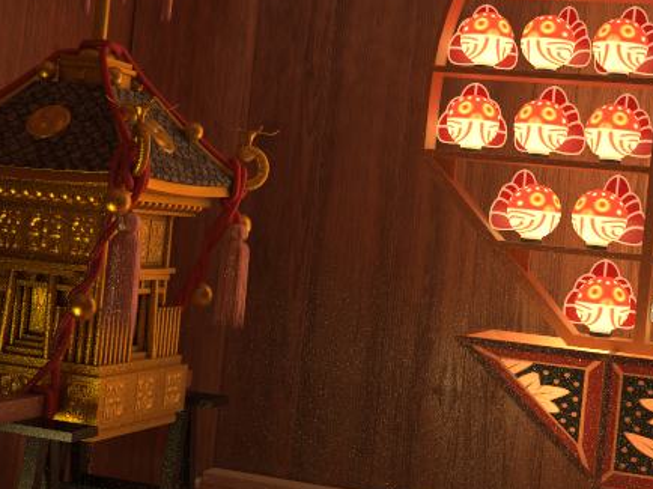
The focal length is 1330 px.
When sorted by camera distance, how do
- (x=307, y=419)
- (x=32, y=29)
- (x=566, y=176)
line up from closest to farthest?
(x=32, y=29) < (x=566, y=176) < (x=307, y=419)

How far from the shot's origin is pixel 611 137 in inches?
130

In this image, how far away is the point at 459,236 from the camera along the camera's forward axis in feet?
13.4

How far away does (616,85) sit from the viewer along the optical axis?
11.0 ft

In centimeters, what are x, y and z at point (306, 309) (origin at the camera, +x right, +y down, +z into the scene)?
(-6, 21, 426)

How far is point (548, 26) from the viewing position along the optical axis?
3.37 metres

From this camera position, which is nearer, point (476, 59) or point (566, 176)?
point (476, 59)

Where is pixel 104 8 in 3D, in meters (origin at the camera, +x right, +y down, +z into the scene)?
(-0.46, -0.50, 2.80)

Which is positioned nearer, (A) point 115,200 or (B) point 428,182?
(A) point 115,200

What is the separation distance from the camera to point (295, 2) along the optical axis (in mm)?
4283

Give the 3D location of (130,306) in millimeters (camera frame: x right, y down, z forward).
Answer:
(-363, 114, 2483)

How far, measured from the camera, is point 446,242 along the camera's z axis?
410cm

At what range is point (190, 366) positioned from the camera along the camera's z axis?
162 inches

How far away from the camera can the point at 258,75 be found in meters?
4.33

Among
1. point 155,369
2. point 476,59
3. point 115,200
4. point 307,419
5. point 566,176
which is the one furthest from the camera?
point 307,419

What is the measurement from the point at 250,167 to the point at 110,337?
1.91 m

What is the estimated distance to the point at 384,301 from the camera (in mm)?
4168

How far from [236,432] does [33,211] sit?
1.79 metres

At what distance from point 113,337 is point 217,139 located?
1.73 m

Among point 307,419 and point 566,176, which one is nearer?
point 566,176

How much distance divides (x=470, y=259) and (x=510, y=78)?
30.8 inches

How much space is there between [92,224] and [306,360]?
1.70 m

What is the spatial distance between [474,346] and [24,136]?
1250 millimetres
